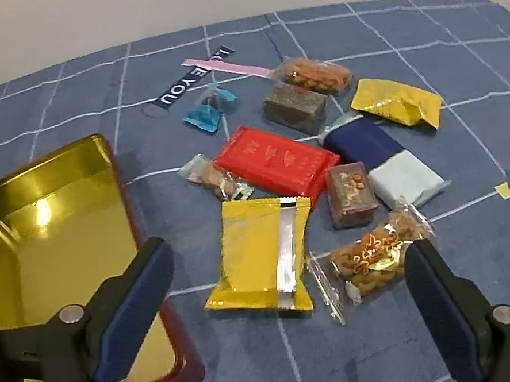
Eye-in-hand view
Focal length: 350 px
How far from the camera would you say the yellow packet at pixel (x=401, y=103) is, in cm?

35.1 cm

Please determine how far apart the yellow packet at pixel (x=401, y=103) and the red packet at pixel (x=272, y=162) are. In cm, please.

14.8 cm

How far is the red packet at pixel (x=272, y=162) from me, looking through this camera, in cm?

31.3 cm

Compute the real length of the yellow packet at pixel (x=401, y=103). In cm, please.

9.6 cm

